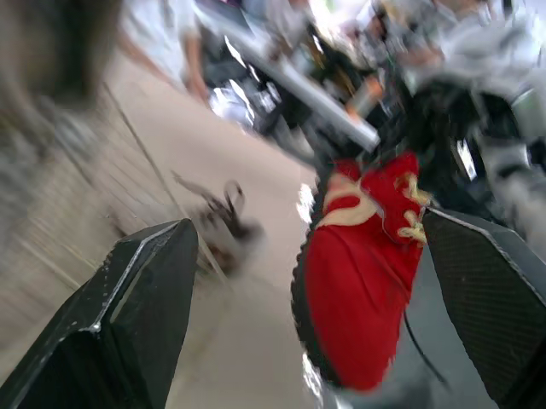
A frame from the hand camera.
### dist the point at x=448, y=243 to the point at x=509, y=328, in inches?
Approximately 1.1 inches

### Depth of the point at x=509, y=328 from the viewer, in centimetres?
Approximately 6.4 centimetres

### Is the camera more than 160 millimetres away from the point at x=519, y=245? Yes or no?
No

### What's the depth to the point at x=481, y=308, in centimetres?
Approximately 7.3 centimetres

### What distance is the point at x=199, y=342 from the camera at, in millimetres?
Approximately 340 millimetres

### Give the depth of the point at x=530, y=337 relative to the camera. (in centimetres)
Approximately 6.0 centimetres

